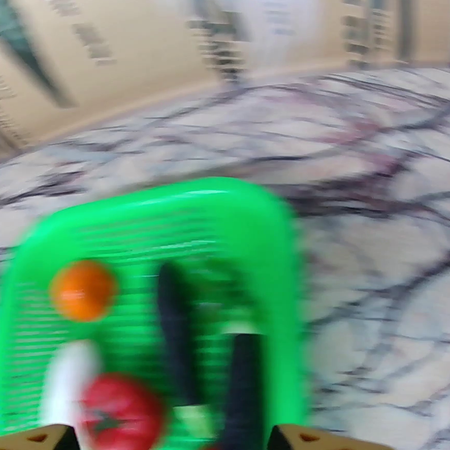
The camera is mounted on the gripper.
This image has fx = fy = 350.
Operator: To drag a selection box from the center of the orange tomato at column 82, row 291 to the center of the red tomato at column 124, row 416 in top-origin pixel coordinates, would the y displacement be negative or positive?
Robot: positive
Operator: Suppose the image were accidentally flipped top-to-bottom. On which side of centre would the orange tomato at column 82, row 291 then be, left or right?
Robot: left
